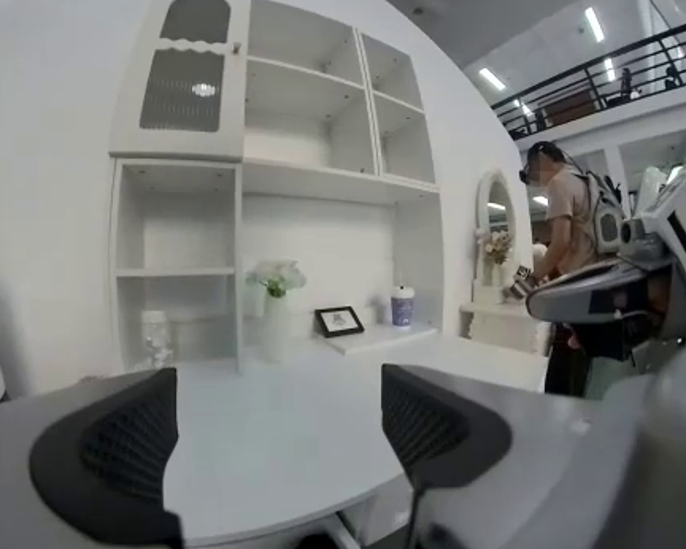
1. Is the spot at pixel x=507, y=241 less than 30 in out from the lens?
no
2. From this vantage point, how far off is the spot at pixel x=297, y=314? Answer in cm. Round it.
approx. 82 cm
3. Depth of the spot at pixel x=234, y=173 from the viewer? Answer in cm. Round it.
approx. 48 cm
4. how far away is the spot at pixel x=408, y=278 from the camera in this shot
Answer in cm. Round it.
approx. 100 cm
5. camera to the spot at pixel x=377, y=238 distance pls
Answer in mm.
approx. 1007 mm
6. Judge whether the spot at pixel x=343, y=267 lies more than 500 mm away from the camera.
yes
